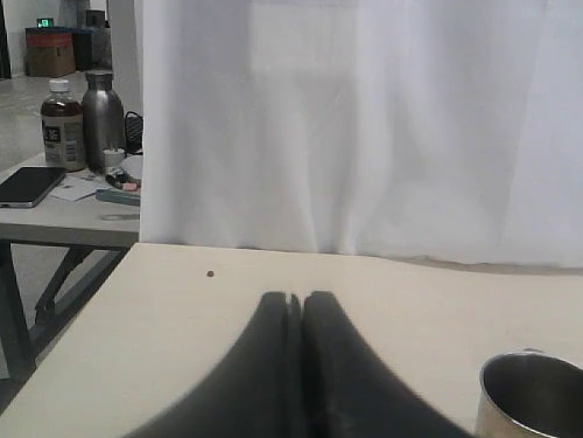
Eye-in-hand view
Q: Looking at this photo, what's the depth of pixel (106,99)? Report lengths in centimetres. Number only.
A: 104.4
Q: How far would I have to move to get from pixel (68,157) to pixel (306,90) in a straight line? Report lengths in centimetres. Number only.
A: 58.2
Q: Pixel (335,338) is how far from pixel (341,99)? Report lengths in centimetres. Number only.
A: 56.9
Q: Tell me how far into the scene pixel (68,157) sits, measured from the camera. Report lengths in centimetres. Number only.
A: 104.6
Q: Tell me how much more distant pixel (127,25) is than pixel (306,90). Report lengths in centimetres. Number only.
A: 57.6
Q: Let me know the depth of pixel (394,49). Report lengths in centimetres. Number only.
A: 62.1
